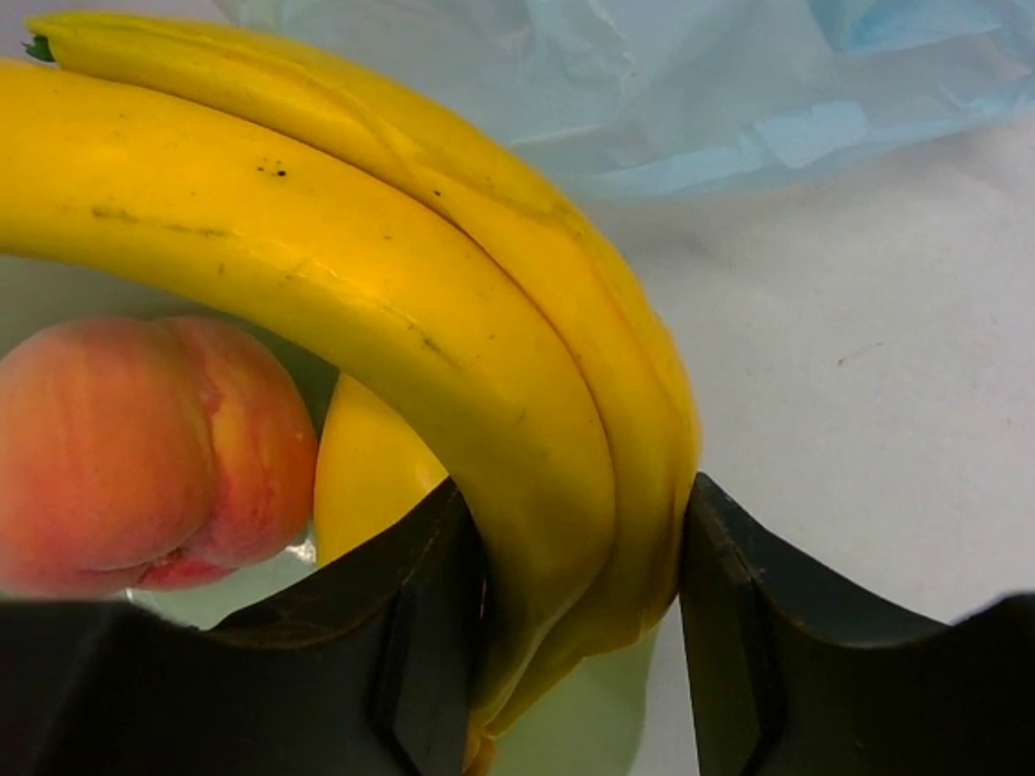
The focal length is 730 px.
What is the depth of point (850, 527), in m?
0.258
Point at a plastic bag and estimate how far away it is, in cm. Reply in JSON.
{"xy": [760, 109], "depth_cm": 24.7}
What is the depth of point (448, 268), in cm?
9.5
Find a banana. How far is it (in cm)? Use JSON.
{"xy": [140, 184], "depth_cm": 8.4}
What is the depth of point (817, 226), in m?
0.259
